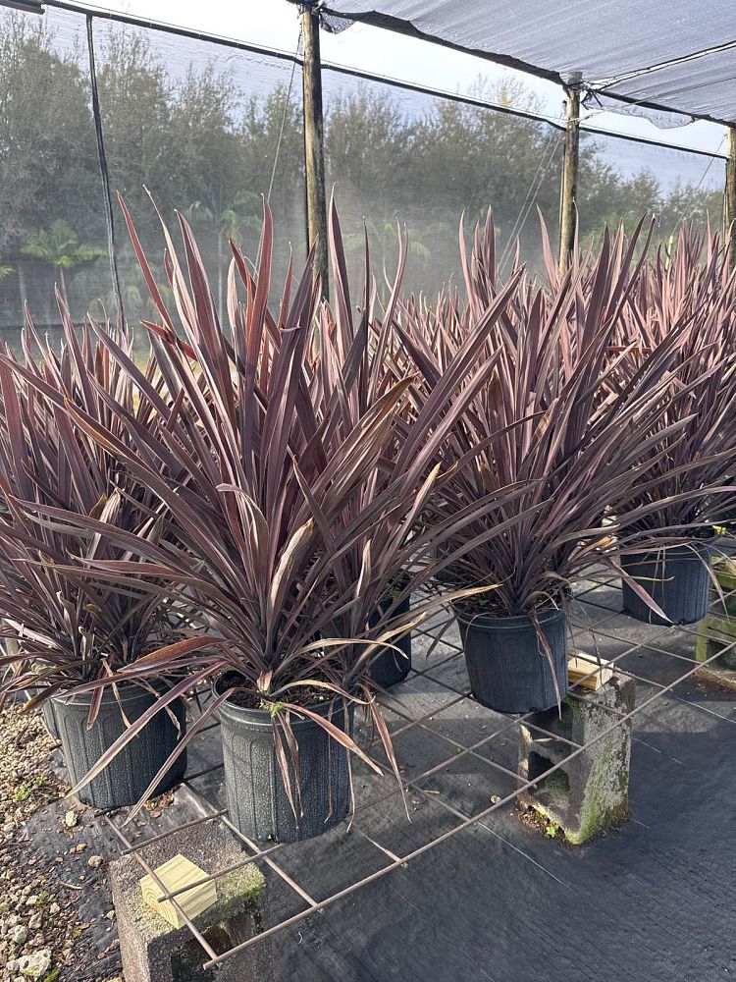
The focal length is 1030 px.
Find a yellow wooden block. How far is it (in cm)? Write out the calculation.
Location: (176, 882)
Edges: (140, 887), (216, 894)
Apparent span = sqrt((216 - 140)**2 + (894 - 887)**2) = 76 px
True span ~ 14.4 cm
Depth = focal length * true span / apparent span = 1030 * 14.4 / 76 = 195.2 cm
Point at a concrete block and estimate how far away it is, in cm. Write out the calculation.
Location: (588, 771)
Edges: (566, 838), (615, 675)
Apparent span = sqrt((615 - 566)**2 + (838 - 675)**2) = 170 px
True span ~ 44.9 cm
Depth = focal length * true span / apparent span = 1030 * 44.9 / 170 = 272.0 cm
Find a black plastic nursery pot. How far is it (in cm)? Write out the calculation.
Location: (268, 780)
Edges: (215, 685), (329, 827)
Apparent span = sqrt((329 - 215)**2 + (827 - 685)**2) = 182 px
True span ~ 34.2 cm
Depth = focal length * true span / apparent span = 1030 * 34.2 / 182 = 193.5 cm
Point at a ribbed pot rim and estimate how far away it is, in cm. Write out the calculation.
Location: (266, 715)
Edges: (218, 710), (343, 710)
Apparent span = 343 - 218 = 125 px
True span ~ 23.0 cm
Depth = focal length * true span / apparent span = 1030 * 23.0 / 125 = 189.5 cm
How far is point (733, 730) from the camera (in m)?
3.270
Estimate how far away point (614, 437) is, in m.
2.220
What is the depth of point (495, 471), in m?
2.288
